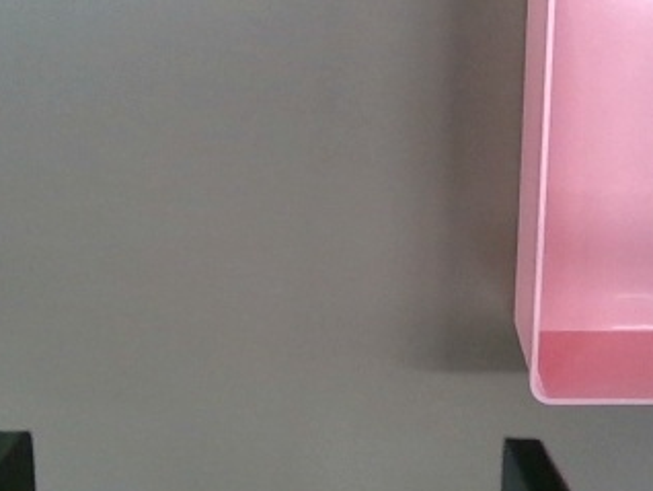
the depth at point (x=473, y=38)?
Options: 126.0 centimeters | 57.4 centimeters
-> 57.4 centimeters
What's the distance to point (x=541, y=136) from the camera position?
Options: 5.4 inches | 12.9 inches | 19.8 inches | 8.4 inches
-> 19.8 inches
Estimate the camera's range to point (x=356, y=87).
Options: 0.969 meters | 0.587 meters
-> 0.587 meters
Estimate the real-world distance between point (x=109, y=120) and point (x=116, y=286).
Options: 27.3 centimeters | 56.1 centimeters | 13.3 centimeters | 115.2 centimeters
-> 13.3 centimeters
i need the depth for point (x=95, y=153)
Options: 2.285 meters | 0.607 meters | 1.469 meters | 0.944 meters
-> 0.607 meters
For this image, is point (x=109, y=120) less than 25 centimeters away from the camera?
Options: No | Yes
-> No
